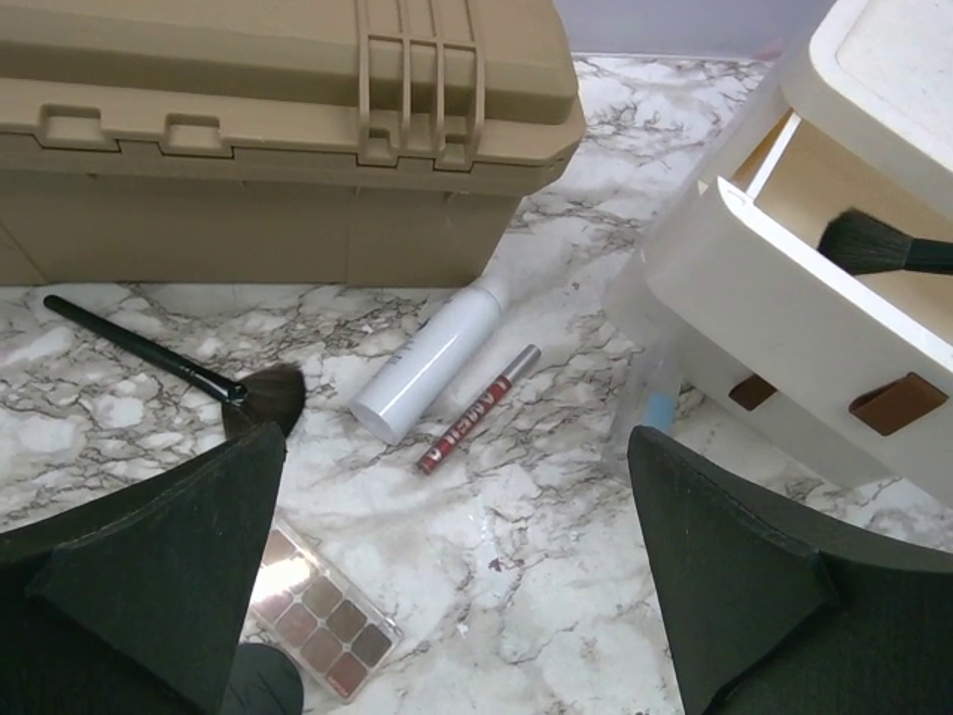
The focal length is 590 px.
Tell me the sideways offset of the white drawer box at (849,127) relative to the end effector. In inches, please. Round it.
Best guess: 8 inches right.
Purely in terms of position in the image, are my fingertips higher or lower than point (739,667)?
The fingertips are higher in the image.
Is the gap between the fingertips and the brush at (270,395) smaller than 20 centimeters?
No.
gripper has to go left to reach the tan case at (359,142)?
Yes.
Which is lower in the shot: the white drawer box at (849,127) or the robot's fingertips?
The robot's fingertips are lower in the shot.
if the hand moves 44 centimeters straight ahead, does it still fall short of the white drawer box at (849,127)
No.
